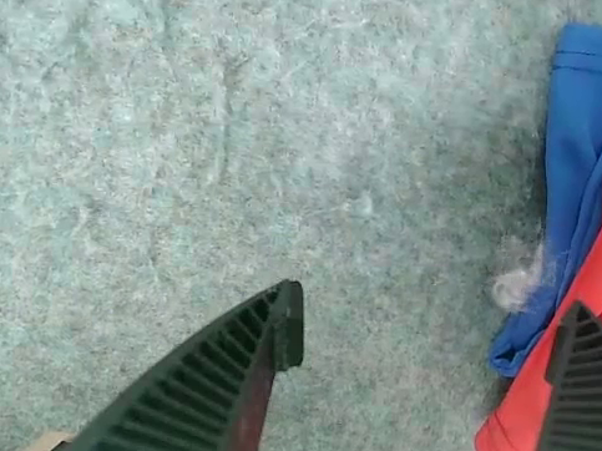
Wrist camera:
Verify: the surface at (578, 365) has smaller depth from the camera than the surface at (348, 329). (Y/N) Y
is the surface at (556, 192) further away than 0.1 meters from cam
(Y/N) Y
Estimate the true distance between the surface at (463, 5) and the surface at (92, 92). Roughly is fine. approximately 0.15 meters
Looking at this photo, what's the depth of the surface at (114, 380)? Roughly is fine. approximately 0.24 meters
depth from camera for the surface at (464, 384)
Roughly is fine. approximately 0.26 meters
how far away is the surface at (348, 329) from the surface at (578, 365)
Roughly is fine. approximately 0.16 meters
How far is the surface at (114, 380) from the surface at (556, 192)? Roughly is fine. approximately 0.20 meters
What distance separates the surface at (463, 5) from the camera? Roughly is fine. approximately 0.23 meters
